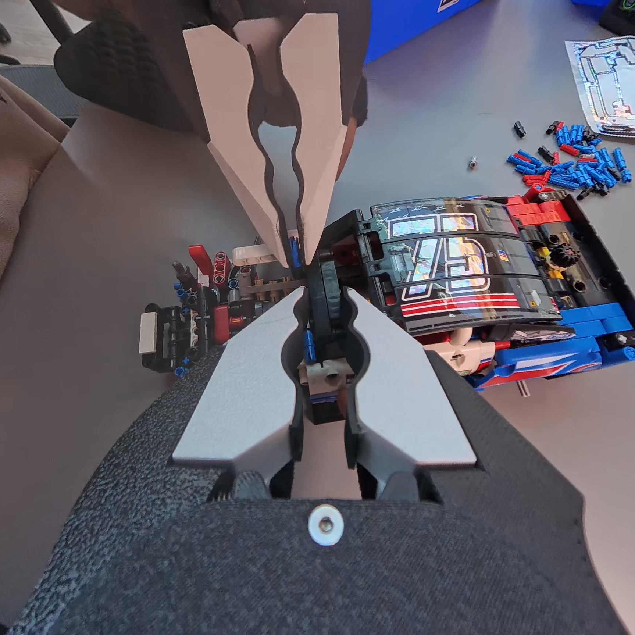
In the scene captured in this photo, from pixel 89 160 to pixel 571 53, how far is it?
509 mm

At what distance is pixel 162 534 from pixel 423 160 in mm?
299

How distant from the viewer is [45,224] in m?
0.230

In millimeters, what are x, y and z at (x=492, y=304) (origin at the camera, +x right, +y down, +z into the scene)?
(79, -6, 131)

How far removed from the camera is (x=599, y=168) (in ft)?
0.816

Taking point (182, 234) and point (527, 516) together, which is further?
point (182, 234)

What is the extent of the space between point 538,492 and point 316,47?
16.7 cm

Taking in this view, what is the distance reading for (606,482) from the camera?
16.5 cm

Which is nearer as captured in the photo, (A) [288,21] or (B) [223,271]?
(A) [288,21]

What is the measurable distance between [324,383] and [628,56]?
484 mm

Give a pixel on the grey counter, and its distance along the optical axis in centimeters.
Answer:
(109, 232), 22.8 centimeters

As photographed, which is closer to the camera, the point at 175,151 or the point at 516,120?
the point at 175,151

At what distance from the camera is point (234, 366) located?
8.8cm

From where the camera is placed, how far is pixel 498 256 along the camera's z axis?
0.143m

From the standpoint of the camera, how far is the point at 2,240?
0.210 m

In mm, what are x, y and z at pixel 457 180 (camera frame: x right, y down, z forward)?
(121, -119, 252)

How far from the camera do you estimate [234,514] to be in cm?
5.1

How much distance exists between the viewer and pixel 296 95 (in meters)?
0.127
